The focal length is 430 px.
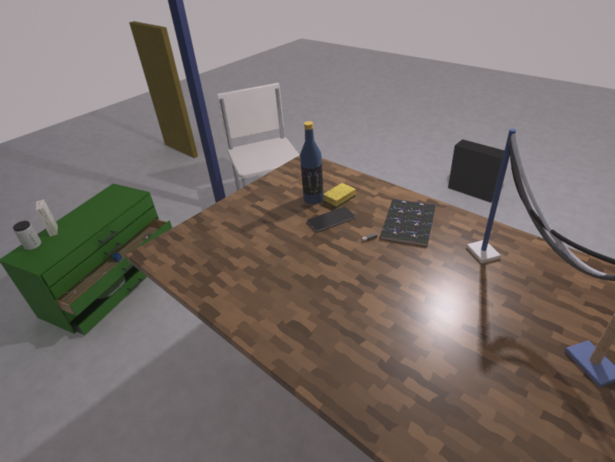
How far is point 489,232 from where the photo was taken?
1.249 meters

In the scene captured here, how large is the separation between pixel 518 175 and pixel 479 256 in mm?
294

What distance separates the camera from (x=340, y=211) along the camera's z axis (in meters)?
1.516

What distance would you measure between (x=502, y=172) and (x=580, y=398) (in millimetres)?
560

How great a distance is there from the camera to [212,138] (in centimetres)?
286.5

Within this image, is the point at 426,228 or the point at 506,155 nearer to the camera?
the point at 506,155

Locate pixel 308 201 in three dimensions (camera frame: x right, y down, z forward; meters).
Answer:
(0.004, -0.109, 1.574)

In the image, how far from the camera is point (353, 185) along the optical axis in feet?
5.458

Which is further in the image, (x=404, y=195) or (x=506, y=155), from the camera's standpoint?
(x=404, y=195)

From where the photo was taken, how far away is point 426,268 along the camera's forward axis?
50.02 inches

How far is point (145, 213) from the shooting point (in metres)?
2.635

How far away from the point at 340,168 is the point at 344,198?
263 mm

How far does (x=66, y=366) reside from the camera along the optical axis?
218.8cm

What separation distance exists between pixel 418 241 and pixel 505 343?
1.345ft

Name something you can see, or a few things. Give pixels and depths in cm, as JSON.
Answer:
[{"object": "sponge", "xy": [339, 195], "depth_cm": 155.3}, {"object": "book", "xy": [408, 222], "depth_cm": 142.8}, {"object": "bottle", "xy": [311, 168], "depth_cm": 148.4}, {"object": "phone", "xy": [330, 219], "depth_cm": 148.3}]

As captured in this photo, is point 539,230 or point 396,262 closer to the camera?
point 539,230

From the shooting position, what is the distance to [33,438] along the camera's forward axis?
6.219 ft

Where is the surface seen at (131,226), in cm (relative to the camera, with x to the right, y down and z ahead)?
(-105.3, -2.5, 254.9)
